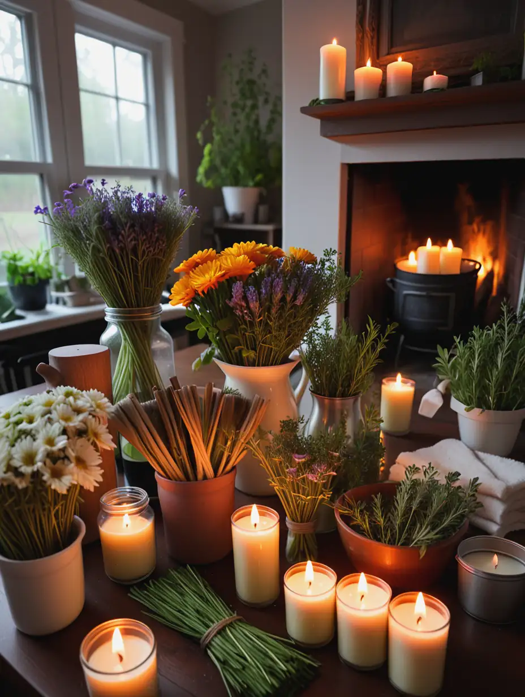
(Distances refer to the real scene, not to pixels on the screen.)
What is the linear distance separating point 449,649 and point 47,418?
518mm

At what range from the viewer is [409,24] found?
6.15 feet

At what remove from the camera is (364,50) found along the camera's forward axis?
197cm

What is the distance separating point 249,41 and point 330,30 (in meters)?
1.33

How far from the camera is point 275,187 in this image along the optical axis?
3.32 metres

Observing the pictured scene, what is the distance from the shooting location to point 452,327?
209 centimetres

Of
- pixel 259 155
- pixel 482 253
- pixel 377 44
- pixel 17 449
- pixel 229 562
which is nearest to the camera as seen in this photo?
pixel 17 449

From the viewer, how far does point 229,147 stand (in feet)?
10.1

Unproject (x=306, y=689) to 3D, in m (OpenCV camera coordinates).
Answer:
(0.05, 0.35, 0.55)

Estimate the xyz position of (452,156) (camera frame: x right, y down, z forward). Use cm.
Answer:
(68, -69, 192)

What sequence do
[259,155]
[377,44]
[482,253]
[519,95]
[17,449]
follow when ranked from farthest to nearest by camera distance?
[259,155]
[482,253]
[377,44]
[519,95]
[17,449]

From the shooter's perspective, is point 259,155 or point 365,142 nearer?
point 365,142

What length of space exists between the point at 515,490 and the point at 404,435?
355mm

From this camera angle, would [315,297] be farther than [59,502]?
Yes

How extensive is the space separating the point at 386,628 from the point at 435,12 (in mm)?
1988

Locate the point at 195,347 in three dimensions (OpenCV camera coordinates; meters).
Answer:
(-0.24, 0.00, 1.88)

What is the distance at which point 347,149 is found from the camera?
2117 mm

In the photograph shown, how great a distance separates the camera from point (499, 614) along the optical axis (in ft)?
2.09

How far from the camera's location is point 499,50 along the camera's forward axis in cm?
174

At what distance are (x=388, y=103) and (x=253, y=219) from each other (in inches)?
58.8

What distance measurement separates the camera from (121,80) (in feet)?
9.74

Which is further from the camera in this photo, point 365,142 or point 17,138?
point 17,138

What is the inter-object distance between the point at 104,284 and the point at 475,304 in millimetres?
1941
